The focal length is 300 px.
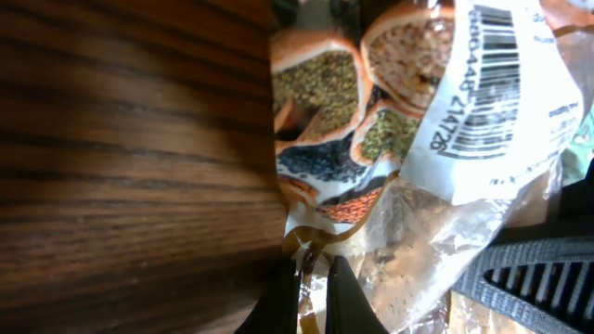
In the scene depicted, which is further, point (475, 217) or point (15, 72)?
point (475, 217)

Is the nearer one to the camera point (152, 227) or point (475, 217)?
point (152, 227)

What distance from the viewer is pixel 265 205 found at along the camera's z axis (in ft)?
0.263

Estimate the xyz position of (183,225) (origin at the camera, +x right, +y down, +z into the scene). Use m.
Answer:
(-0.026, 0.013, 0.067)

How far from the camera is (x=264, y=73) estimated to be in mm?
67

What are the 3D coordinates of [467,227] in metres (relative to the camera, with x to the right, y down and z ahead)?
(0.052, 0.018, 0.092)

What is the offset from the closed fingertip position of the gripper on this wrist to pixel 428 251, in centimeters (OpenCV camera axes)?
(4.2, -0.7, 0.1)

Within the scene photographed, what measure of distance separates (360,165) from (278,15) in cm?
3.9

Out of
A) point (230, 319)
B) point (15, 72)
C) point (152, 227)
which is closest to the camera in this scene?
point (15, 72)

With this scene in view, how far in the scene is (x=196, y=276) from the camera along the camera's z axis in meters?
0.074

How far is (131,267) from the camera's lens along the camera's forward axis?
0.207ft

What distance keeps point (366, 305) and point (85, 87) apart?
6.7cm

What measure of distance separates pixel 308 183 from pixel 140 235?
0.040 metres

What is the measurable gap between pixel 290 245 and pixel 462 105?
0.058 metres

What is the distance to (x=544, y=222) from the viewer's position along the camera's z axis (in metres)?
0.107

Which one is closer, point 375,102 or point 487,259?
point 375,102

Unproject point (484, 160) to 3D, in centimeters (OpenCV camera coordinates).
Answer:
(4.6, -0.2, 7.4)

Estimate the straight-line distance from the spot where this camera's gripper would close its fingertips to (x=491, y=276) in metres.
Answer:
0.069

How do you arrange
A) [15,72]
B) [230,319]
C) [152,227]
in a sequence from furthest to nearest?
[230,319] > [152,227] > [15,72]

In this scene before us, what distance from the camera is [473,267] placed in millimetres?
105

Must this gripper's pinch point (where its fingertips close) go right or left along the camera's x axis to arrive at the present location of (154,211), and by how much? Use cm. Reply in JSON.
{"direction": "left", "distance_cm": 2.9}

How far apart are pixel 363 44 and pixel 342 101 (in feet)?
0.041

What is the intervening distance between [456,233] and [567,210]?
0.052 m

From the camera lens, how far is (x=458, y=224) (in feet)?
0.297

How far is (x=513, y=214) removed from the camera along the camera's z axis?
106 mm

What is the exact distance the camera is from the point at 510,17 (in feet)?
0.198
